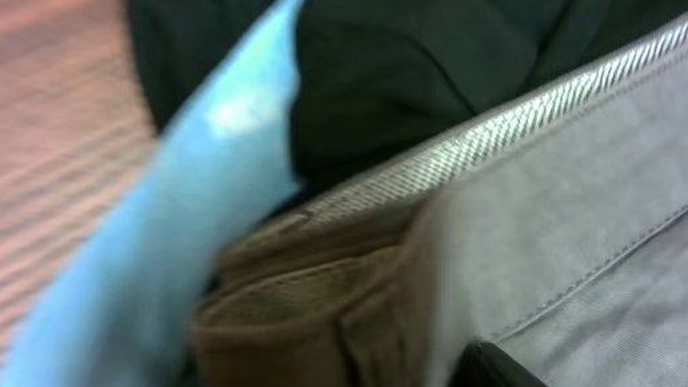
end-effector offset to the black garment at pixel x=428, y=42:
Right by 0.017 meters, up by 0.063 meters and forward by 0.048 meters
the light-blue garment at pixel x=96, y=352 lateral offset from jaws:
Left by 0.059 meters
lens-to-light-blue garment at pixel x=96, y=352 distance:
0.096 meters
